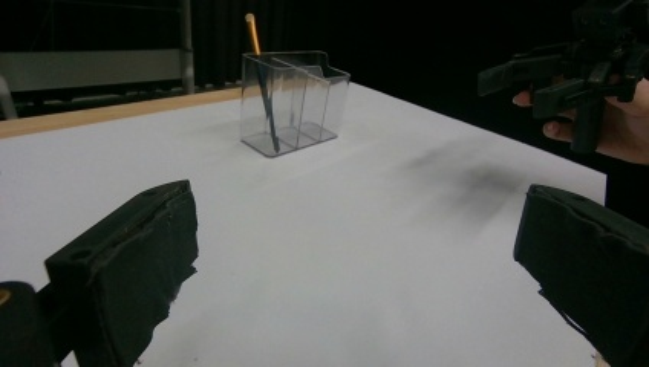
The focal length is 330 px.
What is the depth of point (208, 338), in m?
0.187
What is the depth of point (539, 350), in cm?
21.6
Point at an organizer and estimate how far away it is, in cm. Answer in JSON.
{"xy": [294, 87], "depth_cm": 35.7}
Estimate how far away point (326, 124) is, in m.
0.431
